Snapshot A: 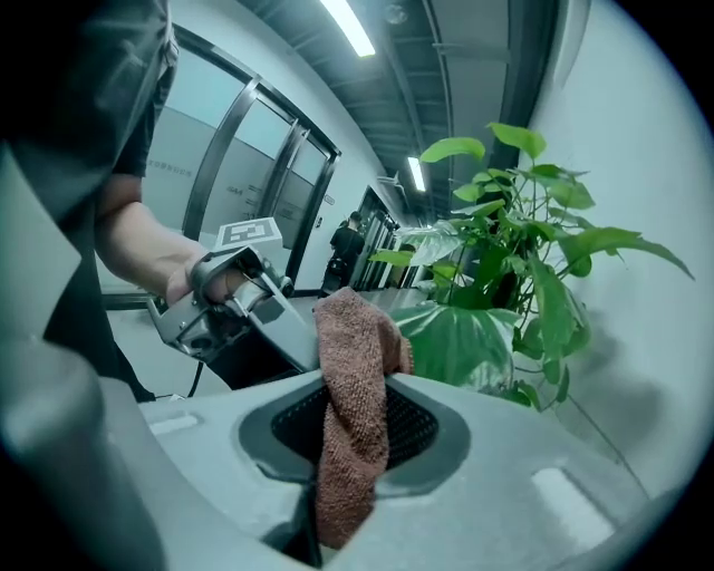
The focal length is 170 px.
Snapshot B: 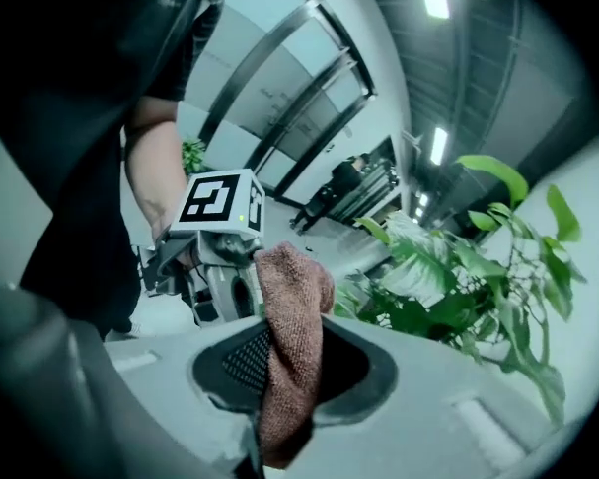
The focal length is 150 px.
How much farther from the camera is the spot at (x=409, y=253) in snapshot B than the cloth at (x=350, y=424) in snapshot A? 14.4 centimetres
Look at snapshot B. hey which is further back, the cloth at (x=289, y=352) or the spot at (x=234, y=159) The spot at (x=234, y=159)
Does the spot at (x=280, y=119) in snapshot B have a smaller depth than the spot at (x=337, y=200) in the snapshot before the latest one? Yes
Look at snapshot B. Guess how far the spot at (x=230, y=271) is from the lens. Approximately 14.0 centimetres
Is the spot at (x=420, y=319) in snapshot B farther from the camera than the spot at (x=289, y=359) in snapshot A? Yes
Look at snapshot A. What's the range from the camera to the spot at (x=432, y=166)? Approximately 269.3 centimetres
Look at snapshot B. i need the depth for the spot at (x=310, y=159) Approximately 235.1 centimetres
